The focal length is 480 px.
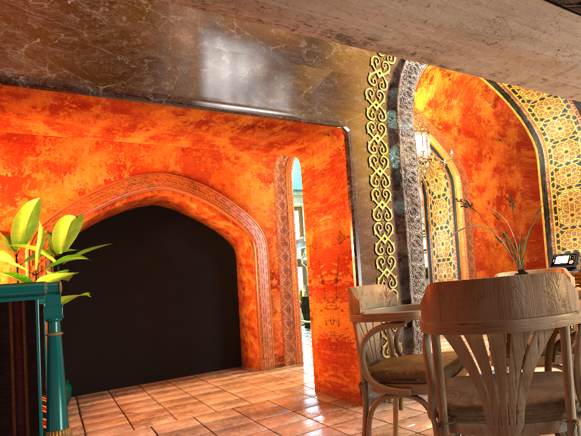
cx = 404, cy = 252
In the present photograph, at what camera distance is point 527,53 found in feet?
9.44

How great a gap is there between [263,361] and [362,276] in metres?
3.36

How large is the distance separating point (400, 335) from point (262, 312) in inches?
126

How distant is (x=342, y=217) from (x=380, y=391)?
7.78ft

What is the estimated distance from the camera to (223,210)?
709cm

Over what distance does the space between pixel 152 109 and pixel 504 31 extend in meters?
2.83

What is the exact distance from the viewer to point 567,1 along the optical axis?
2526 millimetres

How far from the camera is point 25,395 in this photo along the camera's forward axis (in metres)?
2.22

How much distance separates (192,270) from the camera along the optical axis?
24.8 feet

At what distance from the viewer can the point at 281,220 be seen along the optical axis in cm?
761

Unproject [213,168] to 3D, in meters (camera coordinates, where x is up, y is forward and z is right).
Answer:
(1.23, 7.08, -2.86)

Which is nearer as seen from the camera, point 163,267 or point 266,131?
point 266,131

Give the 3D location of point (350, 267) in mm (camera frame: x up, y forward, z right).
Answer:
(-142, 4751, -549)

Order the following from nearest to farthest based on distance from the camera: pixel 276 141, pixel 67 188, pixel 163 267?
pixel 276 141 → pixel 67 188 → pixel 163 267

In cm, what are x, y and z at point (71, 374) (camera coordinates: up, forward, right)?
(-165, 654, -451)

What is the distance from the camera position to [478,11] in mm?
2451

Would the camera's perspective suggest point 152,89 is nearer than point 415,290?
Yes

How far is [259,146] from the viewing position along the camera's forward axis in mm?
5089

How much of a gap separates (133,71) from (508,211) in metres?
8.33

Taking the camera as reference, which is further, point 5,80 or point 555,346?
point 5,80

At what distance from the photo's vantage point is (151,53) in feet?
12.3

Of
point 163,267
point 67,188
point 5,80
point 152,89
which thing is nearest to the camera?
point 5,80

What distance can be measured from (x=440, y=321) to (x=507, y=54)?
1775 mm
